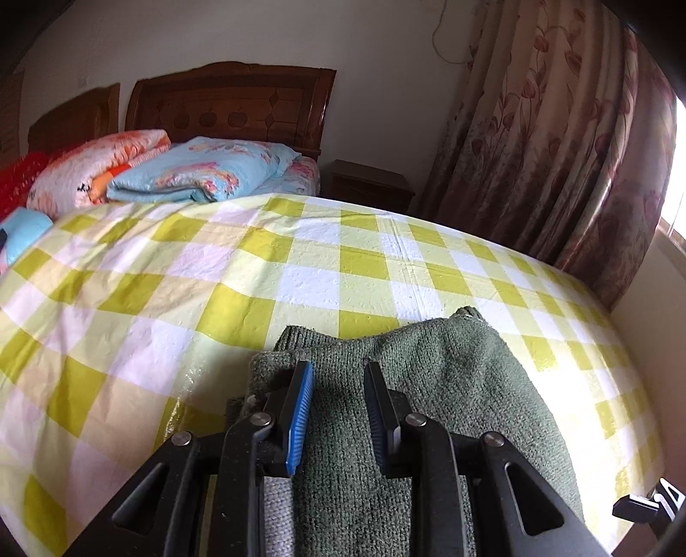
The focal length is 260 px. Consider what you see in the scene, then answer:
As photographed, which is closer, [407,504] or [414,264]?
[407,504]

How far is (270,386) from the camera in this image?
108 mm

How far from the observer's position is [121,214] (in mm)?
293

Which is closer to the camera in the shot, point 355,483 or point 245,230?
point 355,483

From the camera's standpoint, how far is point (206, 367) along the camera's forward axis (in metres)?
0.16

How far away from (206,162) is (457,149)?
1202 mm

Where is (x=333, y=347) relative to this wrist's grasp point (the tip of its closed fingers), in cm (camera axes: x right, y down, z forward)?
(-0.2, -1.0, 0.6)

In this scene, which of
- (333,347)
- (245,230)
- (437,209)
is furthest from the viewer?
(437,209)

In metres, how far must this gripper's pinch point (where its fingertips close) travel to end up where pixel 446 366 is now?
0.07

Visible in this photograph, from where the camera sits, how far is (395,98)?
1.22m

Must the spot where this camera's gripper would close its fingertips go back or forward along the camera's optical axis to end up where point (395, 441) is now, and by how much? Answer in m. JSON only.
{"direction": "back", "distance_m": 0.059}

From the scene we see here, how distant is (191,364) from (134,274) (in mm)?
136

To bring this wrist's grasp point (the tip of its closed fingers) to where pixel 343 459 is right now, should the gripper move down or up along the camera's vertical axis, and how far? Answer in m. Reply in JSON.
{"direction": "down", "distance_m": 0.030}

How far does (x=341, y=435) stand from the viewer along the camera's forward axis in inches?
4.00

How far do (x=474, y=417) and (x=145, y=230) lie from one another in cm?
37.7

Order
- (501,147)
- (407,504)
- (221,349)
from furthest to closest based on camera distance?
(501,147) > (221,349) > (407,504)

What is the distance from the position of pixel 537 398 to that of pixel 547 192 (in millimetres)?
771

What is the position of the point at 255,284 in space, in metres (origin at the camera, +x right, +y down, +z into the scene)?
(-0.078, -0.015, 0.240)

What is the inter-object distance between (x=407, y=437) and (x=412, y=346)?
83 mm

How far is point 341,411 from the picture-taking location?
0.11 metres

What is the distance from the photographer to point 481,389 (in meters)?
0.13

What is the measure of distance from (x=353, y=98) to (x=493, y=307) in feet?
5.08

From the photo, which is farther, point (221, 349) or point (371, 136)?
point (371, 136)

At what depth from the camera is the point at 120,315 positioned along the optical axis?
169 millimetres

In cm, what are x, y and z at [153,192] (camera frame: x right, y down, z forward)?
(-55.1, -32.2, 60.2)

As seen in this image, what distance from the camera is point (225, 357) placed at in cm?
17.5

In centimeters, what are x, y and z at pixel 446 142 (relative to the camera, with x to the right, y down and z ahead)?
(62.9, -91.5, 124.1)
